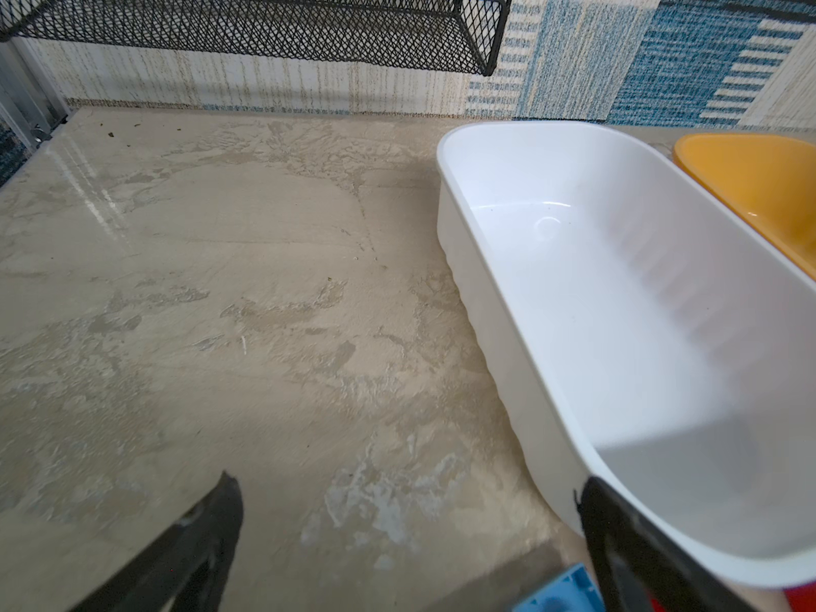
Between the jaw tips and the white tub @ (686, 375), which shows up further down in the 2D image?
The jaw tips are further down in the 2D image.

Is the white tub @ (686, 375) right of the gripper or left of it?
Right, judging by the image.

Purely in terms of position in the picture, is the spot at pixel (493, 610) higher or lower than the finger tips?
In the picture, the spot at pixel (493, 610) appears lower than the finger tips.

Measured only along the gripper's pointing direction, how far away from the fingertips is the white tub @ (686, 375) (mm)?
98 millimetres in the pointing direction.

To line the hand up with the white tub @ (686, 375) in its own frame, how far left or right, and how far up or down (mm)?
You'd move 160 millimetres to the right and 41 millimetres down.

